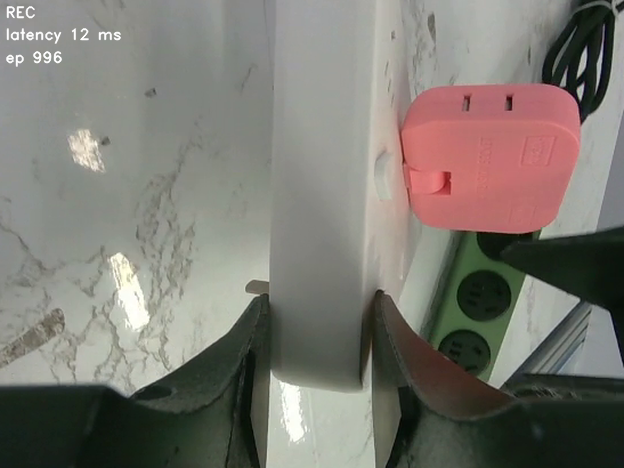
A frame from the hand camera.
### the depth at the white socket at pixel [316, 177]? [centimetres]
12.5 centimetres.

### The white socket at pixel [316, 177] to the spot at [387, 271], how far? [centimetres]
4.9 centimetres.

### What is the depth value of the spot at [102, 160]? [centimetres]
15.2 centimetres.

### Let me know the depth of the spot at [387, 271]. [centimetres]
15.6 centimetres.

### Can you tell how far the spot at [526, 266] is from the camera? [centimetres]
23.4 centimetres.

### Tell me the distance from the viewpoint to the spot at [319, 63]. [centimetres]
12.1 centimetres.

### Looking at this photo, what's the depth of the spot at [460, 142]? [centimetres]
15.0 centimetres.

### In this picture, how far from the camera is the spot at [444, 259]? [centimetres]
32.8 centimetres.

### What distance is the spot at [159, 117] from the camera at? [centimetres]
16.1 centimetres.

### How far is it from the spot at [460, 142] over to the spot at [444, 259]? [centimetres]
19.2 centimetres.

